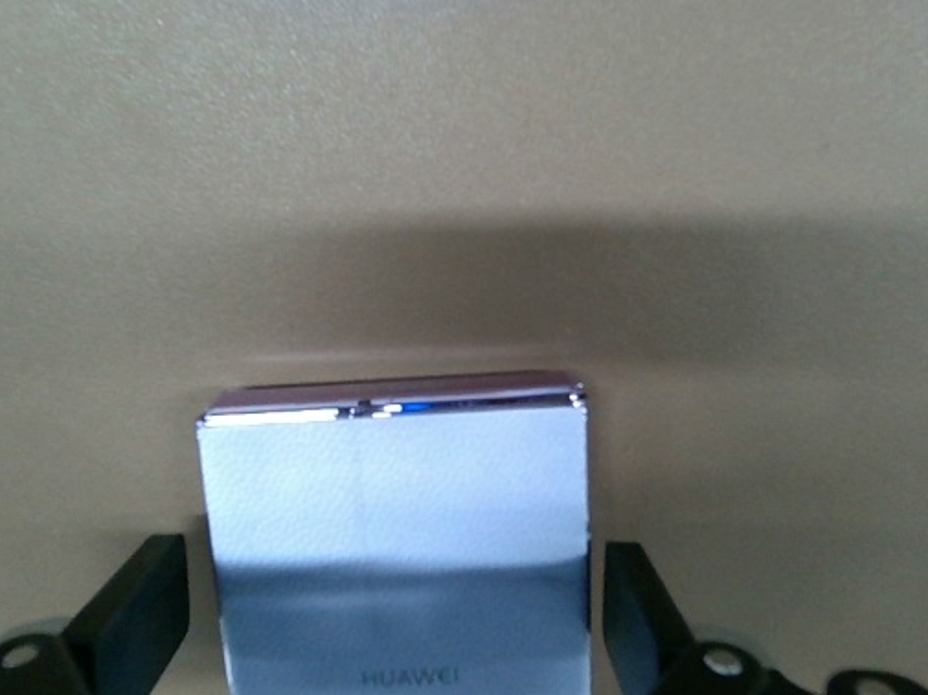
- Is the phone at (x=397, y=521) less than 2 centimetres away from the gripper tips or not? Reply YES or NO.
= NO.
